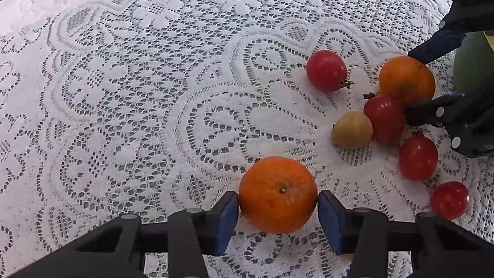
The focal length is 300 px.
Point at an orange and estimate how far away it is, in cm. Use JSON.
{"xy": [278, 189], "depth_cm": 14.9}
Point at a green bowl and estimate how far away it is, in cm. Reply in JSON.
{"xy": [474, 62], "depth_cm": 20.3}
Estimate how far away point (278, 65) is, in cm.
23.5
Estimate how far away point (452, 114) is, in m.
0.16
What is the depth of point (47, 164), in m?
0.16
